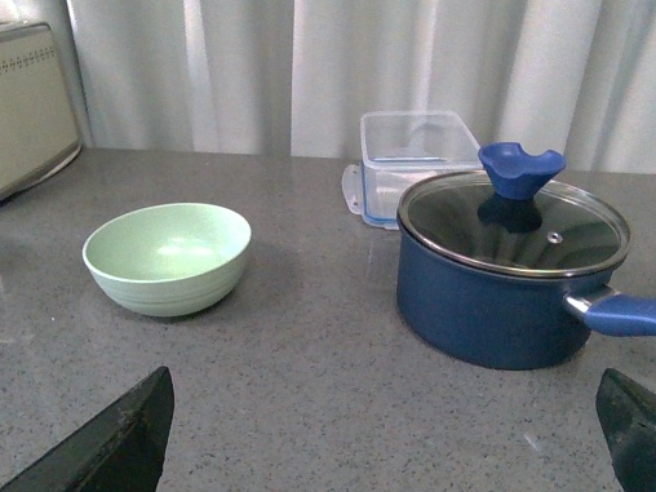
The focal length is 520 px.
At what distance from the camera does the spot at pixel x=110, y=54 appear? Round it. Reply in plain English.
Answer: The spot at pixel x=110, y=54 is at a depth of 0.73 metres.
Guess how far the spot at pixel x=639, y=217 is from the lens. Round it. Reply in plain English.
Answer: The distance from the camera to the spot at pixel x=639, y=217 is 0.60 metres.
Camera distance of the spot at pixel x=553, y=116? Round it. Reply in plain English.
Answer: The spot at pixel x=553, y=116 has a depth from the camera of 0.70 metres.
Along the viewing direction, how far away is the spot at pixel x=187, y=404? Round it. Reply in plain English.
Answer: As far as I can tell, the spot at pixel x=187, y=404 is 0.34 metres from the camera.
